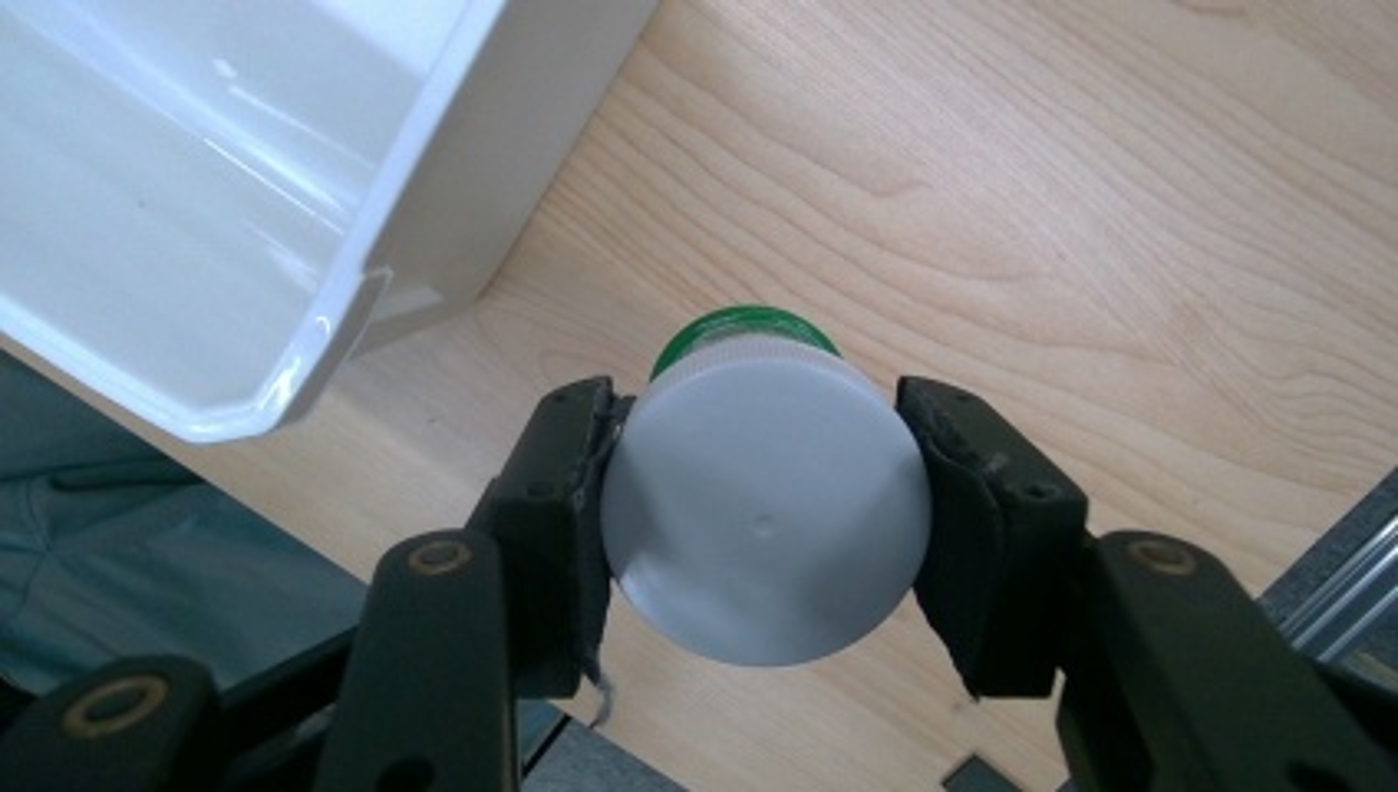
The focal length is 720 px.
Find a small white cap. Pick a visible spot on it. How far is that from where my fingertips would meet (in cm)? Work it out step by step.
Where the fingertips would meet: at (754, 437), depth ≈ 11.2 cm
Small white cap: at (763, 490), depth ≈ 8.4 cm
Forward = object depth - fingertip depth = 8.4 - 11.2 = -2.8 cm
Right of the fingertips ≈ -0.1 cm
Down from the fingertips ≈ 0.5 cm
Total distance = √(forward² + right² + down²) = √((-2.8)² + (-0.1)² + 0.5²) = 2.8 cm
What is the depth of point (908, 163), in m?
0.24
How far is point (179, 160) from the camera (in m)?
0.24
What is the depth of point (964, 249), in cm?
24.8
